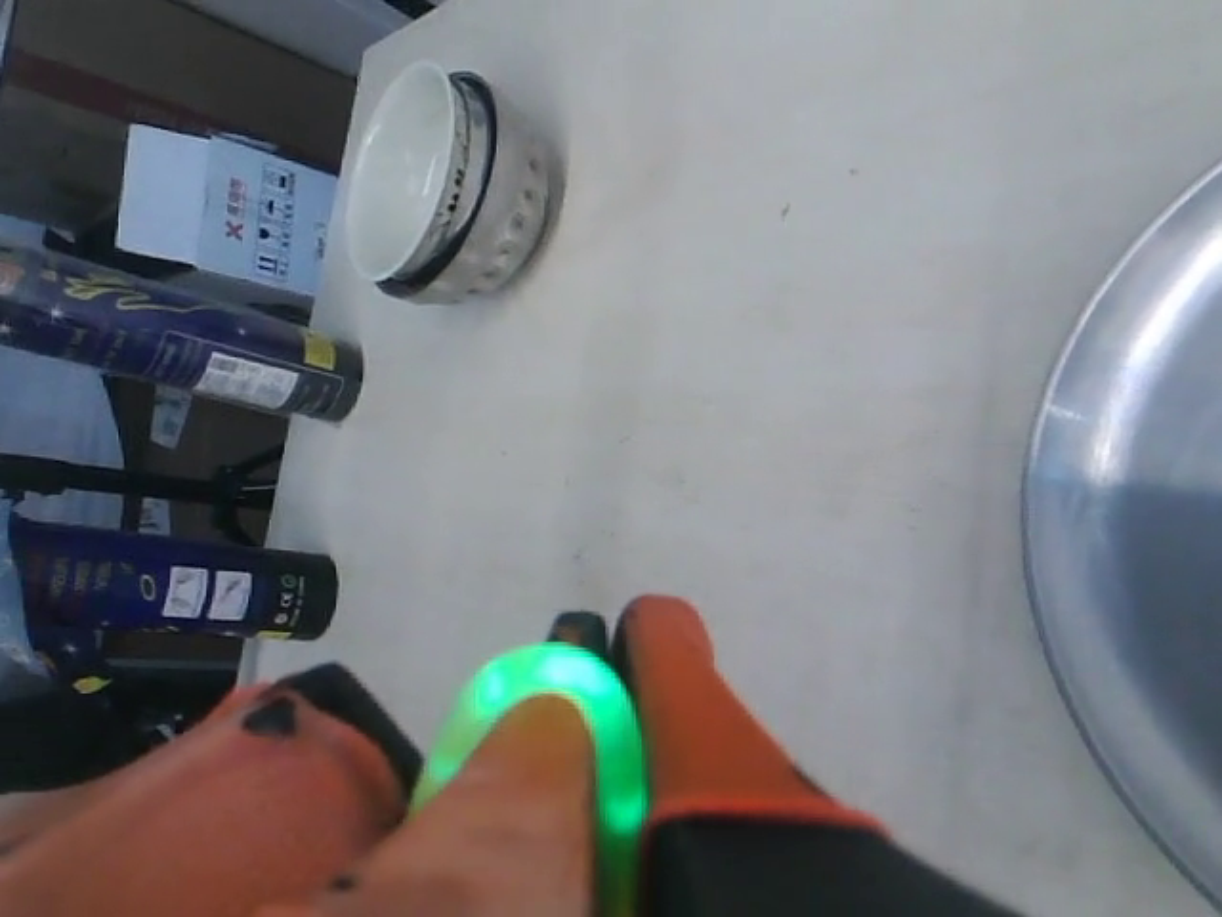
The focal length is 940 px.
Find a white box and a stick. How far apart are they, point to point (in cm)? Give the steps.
White box: pixel (212, 199), depth: about 149.6 cm
Stick: pixel (579, 629), depth: about 11.2 cm
Offset across the image: about 72.3 cm
Depth offset = 149.6 - 11.2 = 138.4 cm
Total distance = sqrt(offset across the image^2 + depth offset^2) = sqrt(72.3^2 + 138.4^2) = 156.1 cm
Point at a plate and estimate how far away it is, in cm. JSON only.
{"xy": [1127, 553], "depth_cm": 28.9}
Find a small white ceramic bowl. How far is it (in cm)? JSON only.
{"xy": [449, 180], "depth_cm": 49.2}
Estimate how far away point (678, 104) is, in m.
0.491
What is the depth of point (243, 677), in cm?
74.3
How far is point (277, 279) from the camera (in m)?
1.540
